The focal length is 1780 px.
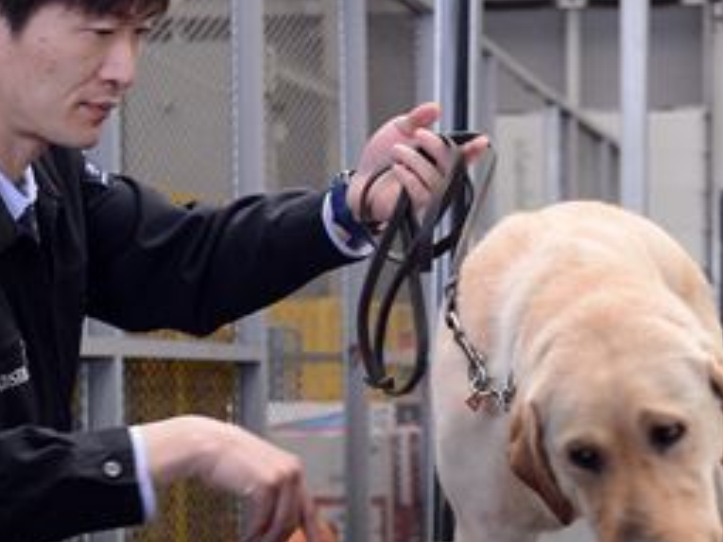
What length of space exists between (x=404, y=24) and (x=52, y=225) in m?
5.17

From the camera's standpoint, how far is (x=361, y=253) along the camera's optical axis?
2.50 metres

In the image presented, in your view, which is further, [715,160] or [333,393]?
[715,160]

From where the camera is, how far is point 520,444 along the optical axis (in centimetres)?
207

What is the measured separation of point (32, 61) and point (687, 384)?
83 cm

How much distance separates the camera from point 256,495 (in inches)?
67.9

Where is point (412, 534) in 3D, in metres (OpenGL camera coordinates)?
(0.20, -1.04, -7.03)

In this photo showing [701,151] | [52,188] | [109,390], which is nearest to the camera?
[52,188]

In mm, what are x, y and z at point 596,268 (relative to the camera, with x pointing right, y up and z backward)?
(312, 4, -2357)

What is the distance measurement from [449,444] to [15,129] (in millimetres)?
701

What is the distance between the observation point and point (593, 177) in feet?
42.2

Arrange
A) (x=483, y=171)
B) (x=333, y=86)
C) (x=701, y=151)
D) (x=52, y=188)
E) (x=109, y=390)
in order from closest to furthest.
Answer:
(x=52, y=188) < (x=483, y=171) < (x=109, y=390) < (x=333, y=86) < (x=701, y=151)

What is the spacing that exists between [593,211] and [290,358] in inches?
134

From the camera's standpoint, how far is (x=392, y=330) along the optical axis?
284 inches

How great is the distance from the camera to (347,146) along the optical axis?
6258 millimetres

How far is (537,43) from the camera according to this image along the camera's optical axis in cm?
1691

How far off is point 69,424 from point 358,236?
48 cm

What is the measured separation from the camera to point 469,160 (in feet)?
7.79

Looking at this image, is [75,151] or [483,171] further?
[483,171]

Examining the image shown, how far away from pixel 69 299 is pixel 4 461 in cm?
61

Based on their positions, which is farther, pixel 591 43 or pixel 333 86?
pixel 591 43

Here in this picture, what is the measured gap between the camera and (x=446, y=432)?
7.84 ft

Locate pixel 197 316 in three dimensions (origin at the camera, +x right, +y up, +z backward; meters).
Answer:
(-0.23, -0.06, -2.54)
